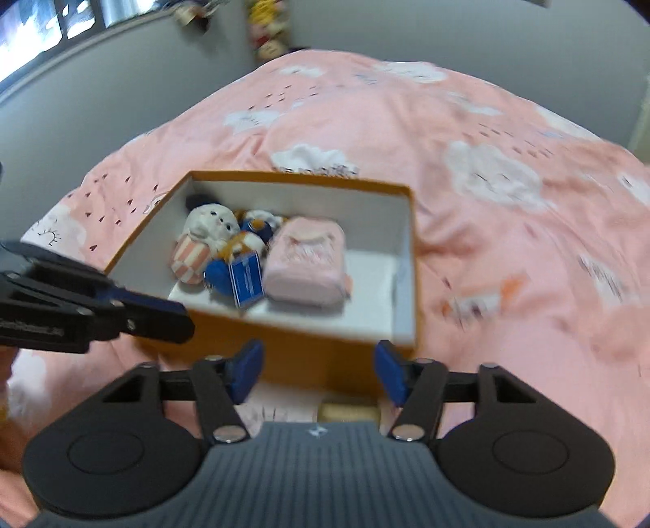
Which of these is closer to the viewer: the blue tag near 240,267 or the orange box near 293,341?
orange box

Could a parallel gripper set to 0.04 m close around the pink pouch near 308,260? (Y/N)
N.

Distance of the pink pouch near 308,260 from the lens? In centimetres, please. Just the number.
33.6

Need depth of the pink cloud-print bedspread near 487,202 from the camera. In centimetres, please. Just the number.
39.9

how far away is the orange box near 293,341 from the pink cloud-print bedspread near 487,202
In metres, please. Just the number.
0.358

